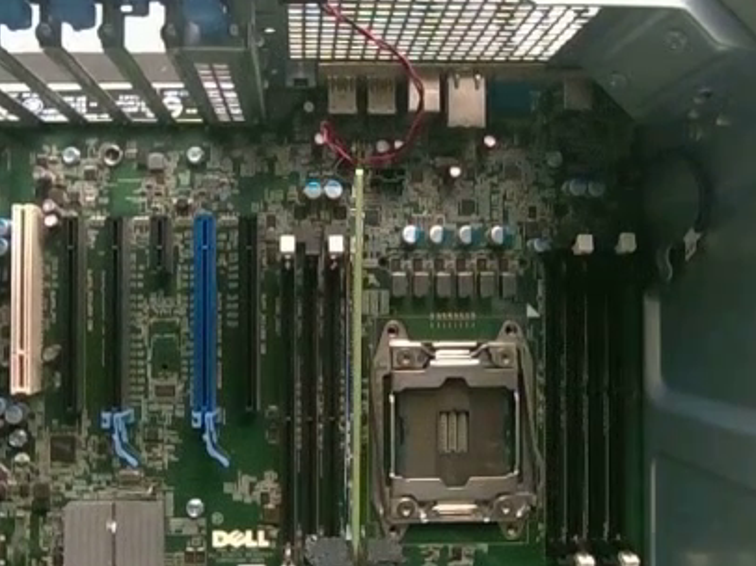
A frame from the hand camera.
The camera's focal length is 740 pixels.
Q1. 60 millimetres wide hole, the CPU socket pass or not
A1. No

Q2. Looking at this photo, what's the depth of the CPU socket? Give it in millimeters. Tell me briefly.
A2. Roughly 346 millimetres.

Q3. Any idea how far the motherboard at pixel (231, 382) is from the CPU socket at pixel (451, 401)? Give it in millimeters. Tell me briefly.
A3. Close to 104 millimetres.

